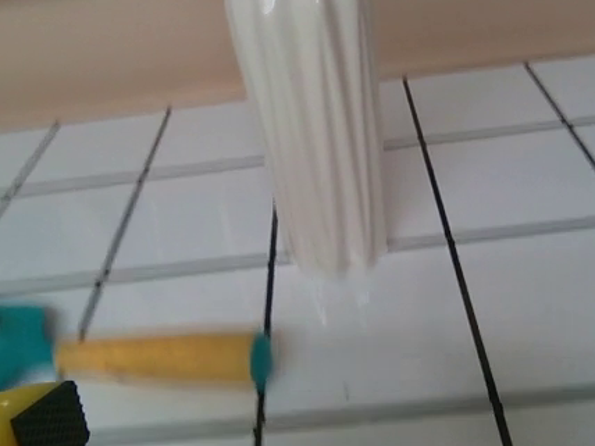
So which is further, the spot at pixel <50, 284> or the spot at pixel <317, 100>?
(A) the spot at pixel <317, 100>
(B) the spot at pixel <50, 284>
(B)
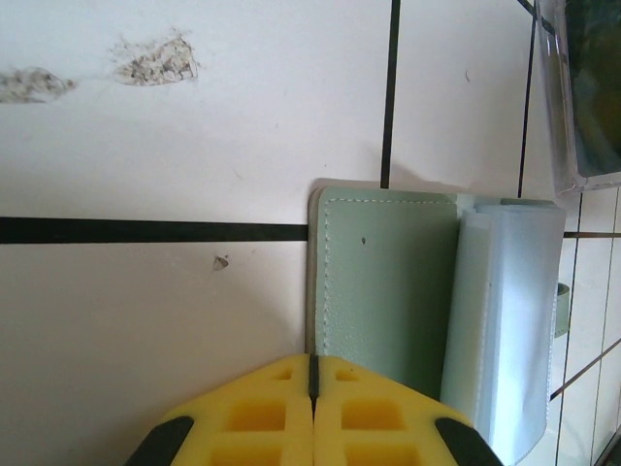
So which is further, the spot at pixel <526, 260> or the spot at pixel <568, 173>?
(A) the spot at pixel <568, 173>
(B) the spot at pixel <526, 260>
(A)
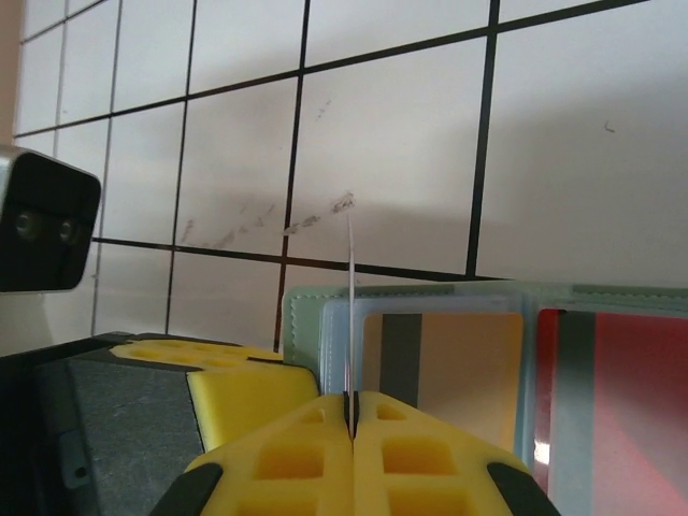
So which is further, the spot at pixel <266, 461> or the spot at pixel <45, 288>?
(A) the spot at pixel <266, 461>
(B) the spot at pixel <45, 288>
(B)
